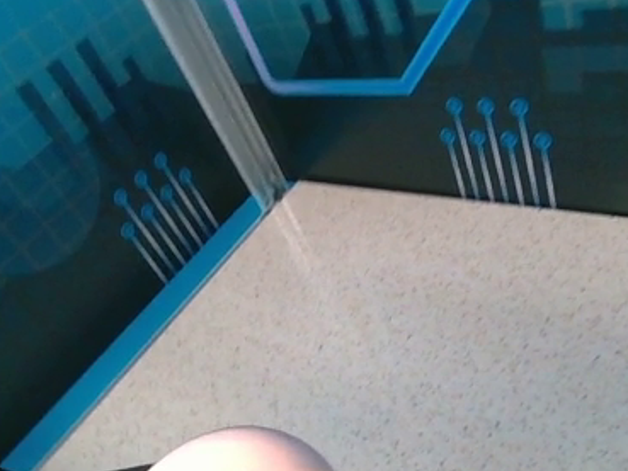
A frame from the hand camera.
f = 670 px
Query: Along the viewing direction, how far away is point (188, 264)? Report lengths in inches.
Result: 36.3
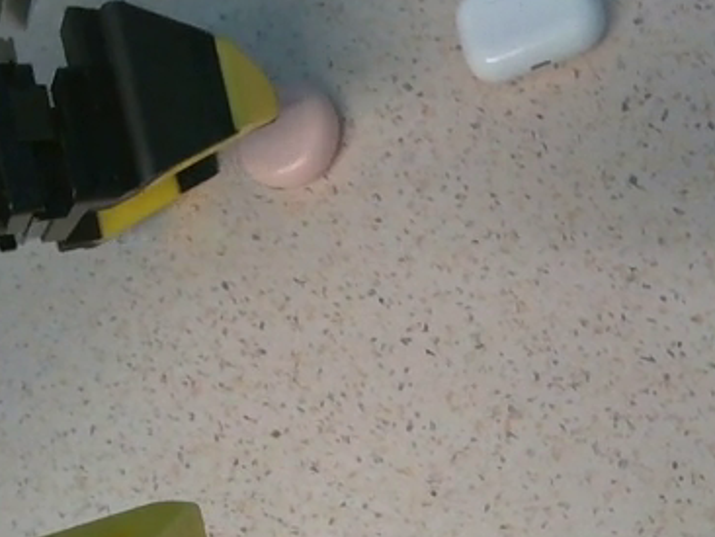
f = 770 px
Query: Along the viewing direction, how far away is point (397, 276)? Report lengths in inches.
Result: 12.7
